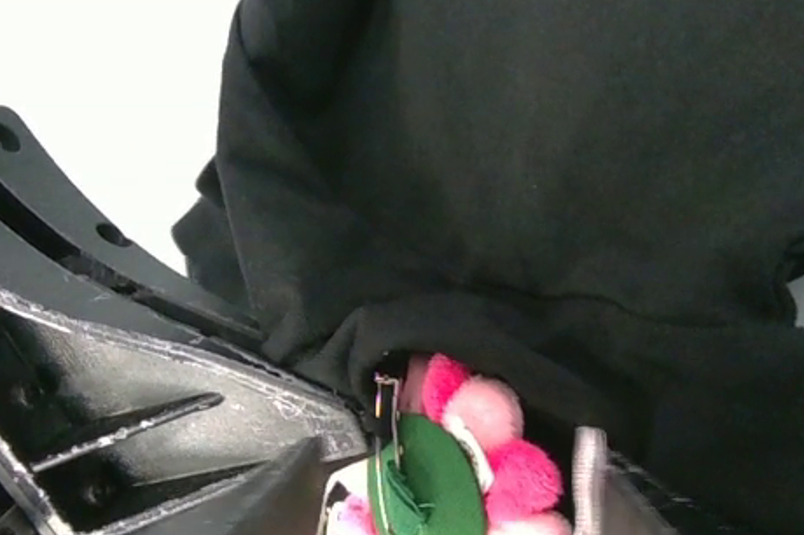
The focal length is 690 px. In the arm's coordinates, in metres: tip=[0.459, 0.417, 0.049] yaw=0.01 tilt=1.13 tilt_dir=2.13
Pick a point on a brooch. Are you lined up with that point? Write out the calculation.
Brooch: at (455, 504)
Going straight down, the gripper lands at: (448, 449)
Error right in the image ≈ 0.001 m
Error up in the image ≈ -0.013 m
Image right, in the arm's axes = (cos(yaw), sin(yaw)) = (cos(0.01), sin(0.01)) = (1.000, 0.010)
Image up, in the arm's axes = (-sin(yaw), cos(yaw)) = (-0.010, 1.000)
Move = error right · image right + error up · image up = 0.001 · (1.000, 0.010) + (-0.013) · (-0.010, 1.000) = (0.001, -0.013) m
Goal = tip + move = (0.459, 0.417) + (0.001, -0.013) = (0.460, 0.404) m
Distance to move = √(0.001² + (-0.013)²) = 0.013 m
Lined up (within 0.02 m)? 0.013 < 0.02, so yes
